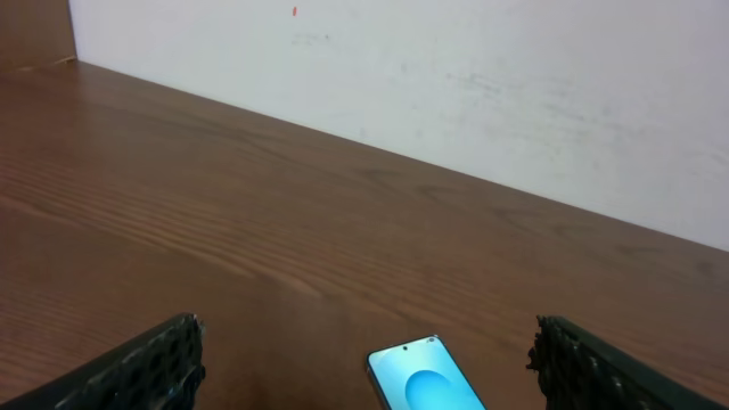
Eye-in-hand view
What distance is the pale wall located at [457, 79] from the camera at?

55.3 centimetres.

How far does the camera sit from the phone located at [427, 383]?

26.5 centimetres.

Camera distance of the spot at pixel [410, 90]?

57.0 centimetres.

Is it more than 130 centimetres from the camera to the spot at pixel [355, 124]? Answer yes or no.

No.

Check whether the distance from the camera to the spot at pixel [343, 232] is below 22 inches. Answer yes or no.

Yes.

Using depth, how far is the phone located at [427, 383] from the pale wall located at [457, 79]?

43.8 centimetres.

